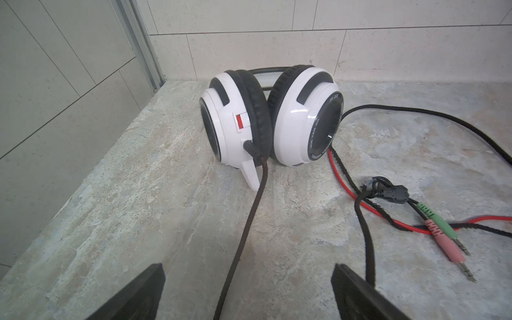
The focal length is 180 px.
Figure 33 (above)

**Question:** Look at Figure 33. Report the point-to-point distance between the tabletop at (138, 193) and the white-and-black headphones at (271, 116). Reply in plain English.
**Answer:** That's roughly 17.7 cm.

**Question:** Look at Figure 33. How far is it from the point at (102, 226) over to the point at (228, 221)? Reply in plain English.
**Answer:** Best guess: 13.6 cm.

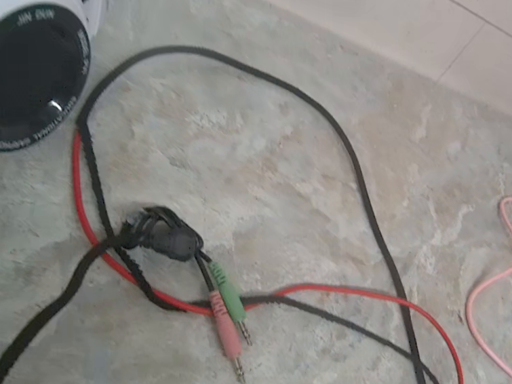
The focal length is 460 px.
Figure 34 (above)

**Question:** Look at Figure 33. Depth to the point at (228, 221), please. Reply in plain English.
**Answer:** Maybe 18.7 cm.

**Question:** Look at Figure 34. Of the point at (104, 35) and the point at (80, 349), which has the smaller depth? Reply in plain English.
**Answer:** It's the point at (80, 349).

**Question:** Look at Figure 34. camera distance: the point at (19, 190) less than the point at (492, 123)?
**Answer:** Yes

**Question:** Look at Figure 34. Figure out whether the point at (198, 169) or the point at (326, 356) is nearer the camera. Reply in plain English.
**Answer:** The point at (326, 356) is closer to the camera.

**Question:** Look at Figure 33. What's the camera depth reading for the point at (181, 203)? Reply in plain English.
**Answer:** Roughly 20.3 cm from the viewpoint.

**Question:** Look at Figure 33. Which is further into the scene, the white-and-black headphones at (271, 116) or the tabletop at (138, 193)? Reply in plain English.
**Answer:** the tabletop

